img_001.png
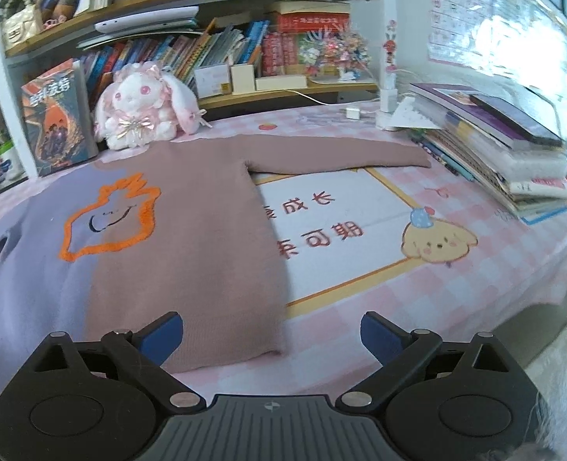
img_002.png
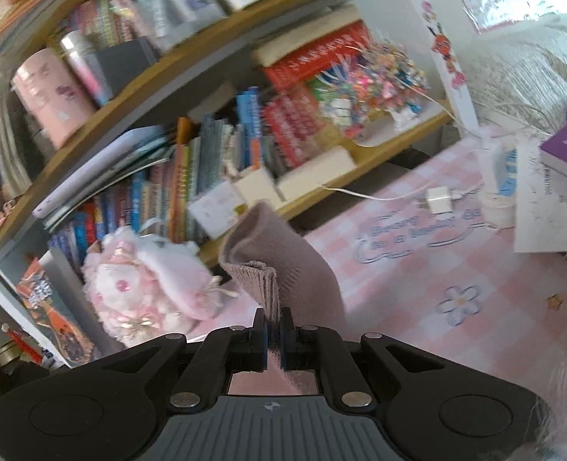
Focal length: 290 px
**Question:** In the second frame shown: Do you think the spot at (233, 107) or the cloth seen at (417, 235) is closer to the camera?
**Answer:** The cloth seen at (417, 235), it seems.

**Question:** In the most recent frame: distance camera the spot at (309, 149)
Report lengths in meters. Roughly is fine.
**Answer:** 0.47m from the camera.

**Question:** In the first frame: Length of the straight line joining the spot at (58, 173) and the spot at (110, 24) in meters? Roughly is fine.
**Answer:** Close to 0.34m.

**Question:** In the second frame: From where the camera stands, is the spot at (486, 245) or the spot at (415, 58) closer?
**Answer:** The spot at (486, 245) is nearer the lens.

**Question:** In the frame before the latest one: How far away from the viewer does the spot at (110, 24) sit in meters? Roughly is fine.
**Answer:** Depth: 0.39m.

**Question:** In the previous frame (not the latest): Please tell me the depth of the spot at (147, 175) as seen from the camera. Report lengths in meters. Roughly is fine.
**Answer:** Looks like 0.42m.

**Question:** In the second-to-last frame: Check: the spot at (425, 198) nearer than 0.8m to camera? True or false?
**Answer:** True

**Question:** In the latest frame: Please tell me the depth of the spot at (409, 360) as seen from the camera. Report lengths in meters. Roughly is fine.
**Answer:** 0.07m, roughly.

